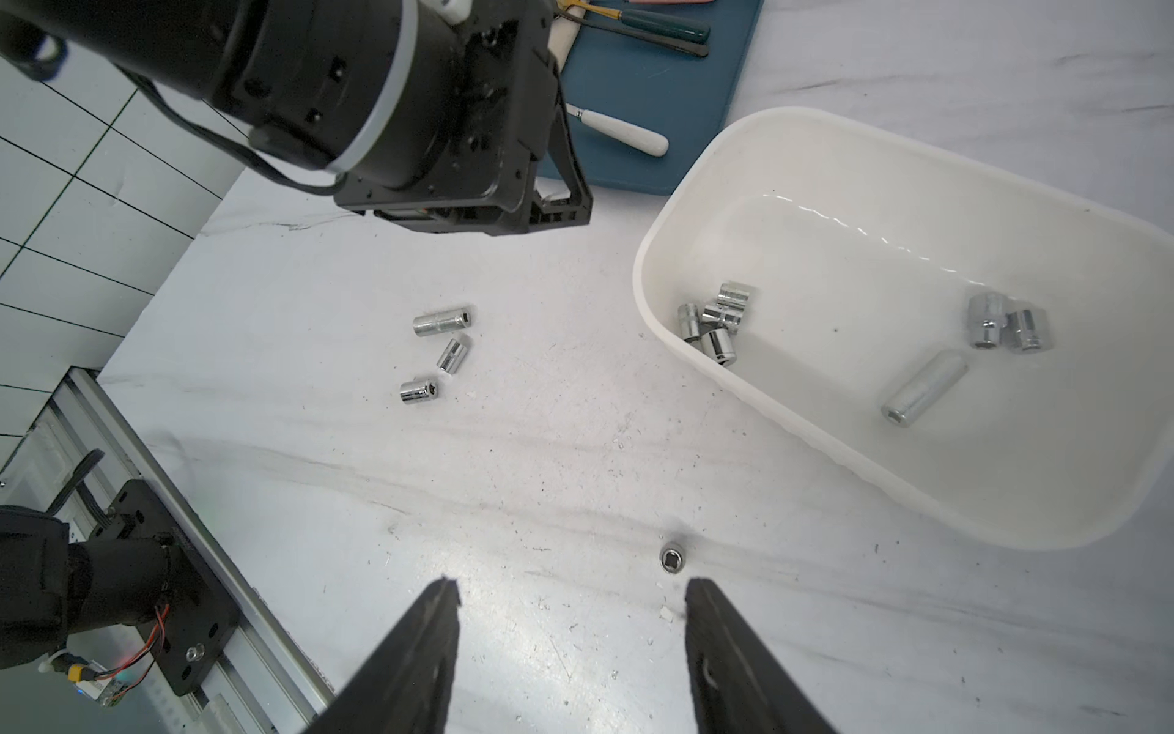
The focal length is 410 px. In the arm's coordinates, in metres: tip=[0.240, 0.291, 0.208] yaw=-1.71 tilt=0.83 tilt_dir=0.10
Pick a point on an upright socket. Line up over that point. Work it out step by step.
Upright socket: at (671, 558)
Where the gripper would land: (647, 550)
Offset right in the picture ≈ 0.016 m
Offset up in the picture ≈ -0.003 m
Picture right, in the arm's axes = (cos(yaw), sin(yaw)) = (cos(-1.71), sin(-1.71)) = (-0.139, -0.990)
Picture up, in the arm's axes = (-sin(yaw), cos(yaw)) = (0.990, -0.139)
Move = offset right * picture right + offset up * picture up = 0.016 * (-0.139, -0.990) + (-0.003) * (0.990, -0.139) = (-0.005, -0.015) m
Goal = tip + move = (0.240, 0.291) + (-0.005, -0.015) = (0.235, 0.276) m
Distance to move = sqrt((-0.005)^2 + (-0.015)^2) = 0.016 m
Lined up before the move (within 0.02 m)? 0.016 < 0.02, so yes
